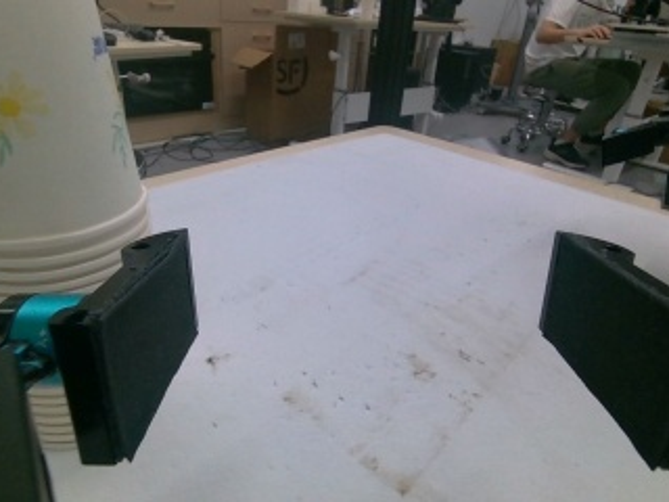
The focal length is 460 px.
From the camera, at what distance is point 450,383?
0.249 m

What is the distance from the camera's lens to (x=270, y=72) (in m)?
2.477

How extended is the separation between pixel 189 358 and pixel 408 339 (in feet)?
0.423

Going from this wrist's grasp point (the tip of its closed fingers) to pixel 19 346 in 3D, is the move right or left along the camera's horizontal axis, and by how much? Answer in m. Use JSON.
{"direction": "left", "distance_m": 0.058}

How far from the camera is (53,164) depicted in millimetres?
145

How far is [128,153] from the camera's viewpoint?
0.566 ft

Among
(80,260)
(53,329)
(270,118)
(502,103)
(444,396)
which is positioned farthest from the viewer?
(502,103)

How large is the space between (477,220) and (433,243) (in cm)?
7.6

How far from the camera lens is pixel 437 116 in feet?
11.714

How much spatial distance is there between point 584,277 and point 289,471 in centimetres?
15.5

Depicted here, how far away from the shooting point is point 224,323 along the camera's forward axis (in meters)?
0.278

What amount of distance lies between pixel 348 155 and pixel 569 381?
0.405 meters

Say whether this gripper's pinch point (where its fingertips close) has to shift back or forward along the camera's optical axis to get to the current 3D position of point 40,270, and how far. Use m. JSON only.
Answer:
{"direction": "forward", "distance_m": 0.041}

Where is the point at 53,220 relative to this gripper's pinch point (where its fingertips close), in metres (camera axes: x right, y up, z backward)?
(-0.103, 0.018, -0.038)

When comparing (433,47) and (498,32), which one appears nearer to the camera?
(433,47)

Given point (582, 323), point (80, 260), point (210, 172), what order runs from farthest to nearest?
point (210, 172) > point (80, 260) > point (582, 323)

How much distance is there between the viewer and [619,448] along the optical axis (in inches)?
8.67

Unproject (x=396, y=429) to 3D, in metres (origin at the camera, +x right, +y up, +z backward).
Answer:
(0.030, -0.086, -0.219)

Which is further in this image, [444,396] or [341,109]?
[341,109]

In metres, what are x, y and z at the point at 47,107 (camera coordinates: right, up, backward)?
(-0.089, 0.045, -0.139)

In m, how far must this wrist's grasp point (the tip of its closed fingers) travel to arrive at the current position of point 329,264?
0.236

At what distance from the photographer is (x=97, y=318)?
2.56 inches

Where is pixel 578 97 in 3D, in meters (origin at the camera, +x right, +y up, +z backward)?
(1.465, 0.926, -2.733)

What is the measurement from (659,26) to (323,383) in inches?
69.06

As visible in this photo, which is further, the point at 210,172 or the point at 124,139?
the point at 210,172

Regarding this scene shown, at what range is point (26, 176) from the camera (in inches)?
5.61
